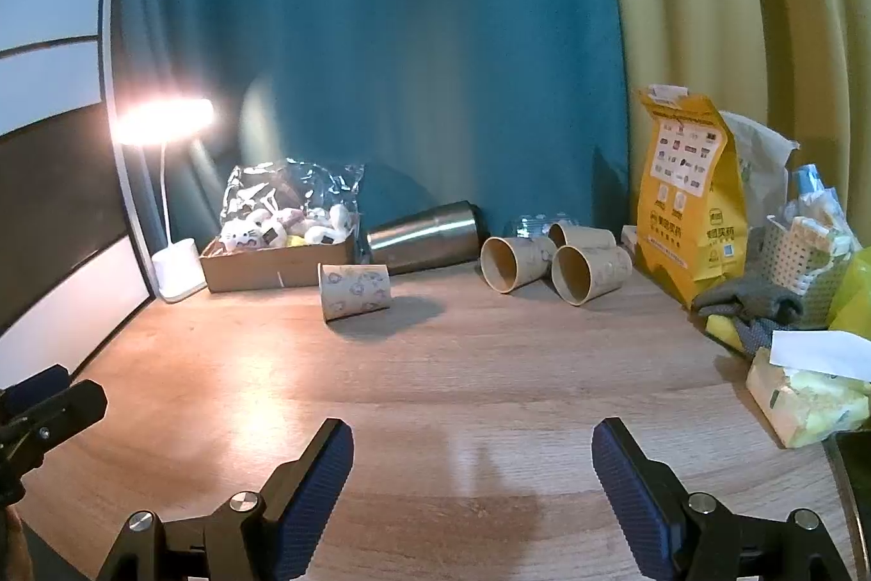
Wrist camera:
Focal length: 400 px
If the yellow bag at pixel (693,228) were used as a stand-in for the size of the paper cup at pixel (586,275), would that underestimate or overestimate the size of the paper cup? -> Overestimate.
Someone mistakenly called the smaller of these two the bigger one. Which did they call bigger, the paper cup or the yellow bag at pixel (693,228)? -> The paper cup.
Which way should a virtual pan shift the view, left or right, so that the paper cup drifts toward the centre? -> Right.
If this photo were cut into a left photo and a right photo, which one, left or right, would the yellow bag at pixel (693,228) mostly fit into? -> Right.
